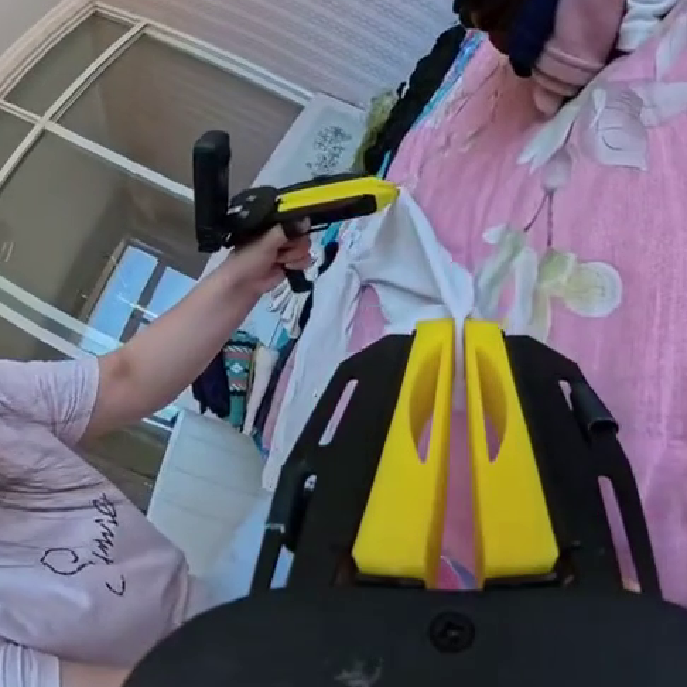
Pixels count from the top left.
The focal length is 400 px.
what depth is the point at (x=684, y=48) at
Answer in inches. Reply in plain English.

The point at (x=684, y=48) lies at roughly 5.4 in from the camera.

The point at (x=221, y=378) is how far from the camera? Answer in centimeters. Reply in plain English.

The z-distance from the camera to the point at (x=221, y=378) is 147.7 cm.

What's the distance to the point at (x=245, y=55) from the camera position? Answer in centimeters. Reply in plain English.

The camera sees the point at (x=245, y=55) at a depth of 234.0 cm.

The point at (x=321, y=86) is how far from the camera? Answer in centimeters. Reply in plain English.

The camera is separated from the point at (x=321, y=86) by 241.0 cm.

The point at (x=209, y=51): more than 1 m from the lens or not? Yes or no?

yes

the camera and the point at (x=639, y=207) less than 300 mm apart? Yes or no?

yes

